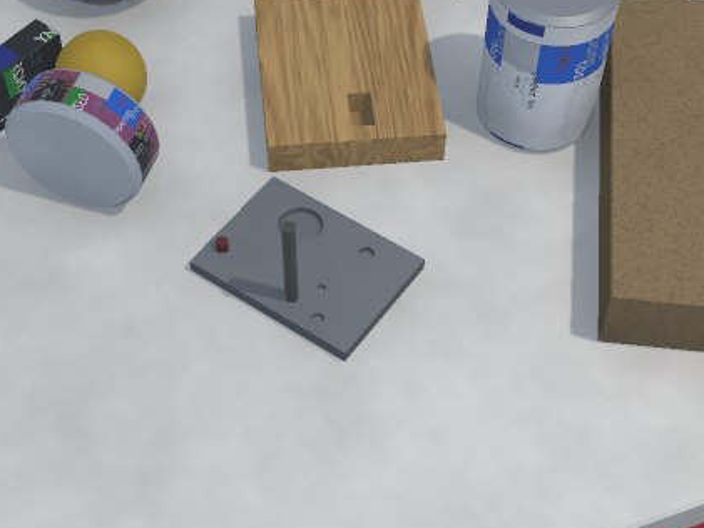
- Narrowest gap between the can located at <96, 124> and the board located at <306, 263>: 5.0 centimeters
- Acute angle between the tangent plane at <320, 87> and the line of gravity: 90 degrees
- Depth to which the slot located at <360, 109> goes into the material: 1.6 centimeters
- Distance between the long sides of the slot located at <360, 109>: 1.4 centimeters
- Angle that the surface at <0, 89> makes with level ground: 89 degrees
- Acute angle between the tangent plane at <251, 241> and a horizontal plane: 0 degrees
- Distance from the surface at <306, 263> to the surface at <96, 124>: 14.2 centimeters
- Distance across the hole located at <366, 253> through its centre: 0.9 centimeters
